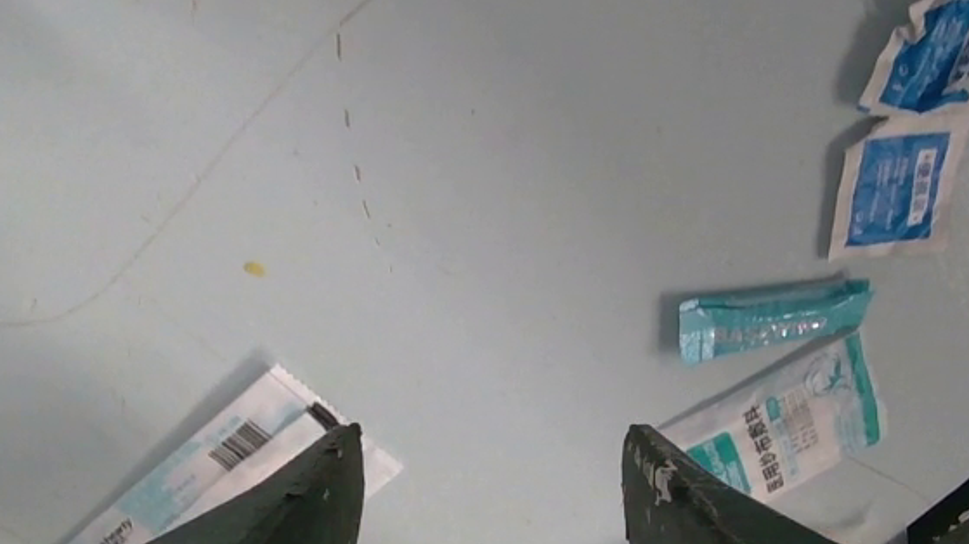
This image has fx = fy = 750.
Q: If this photo were flipped upside down, would the blue-white packet at (938,47) appear below the white-blue packet at (893,207)?
a. no
b. yes
A: b. yes
Q: Which direction, left or right, do you sweep the white-blue packet at (893,207) to get it farther from the gripper, as the camera sees it?
a. right
b. left
A: a. right
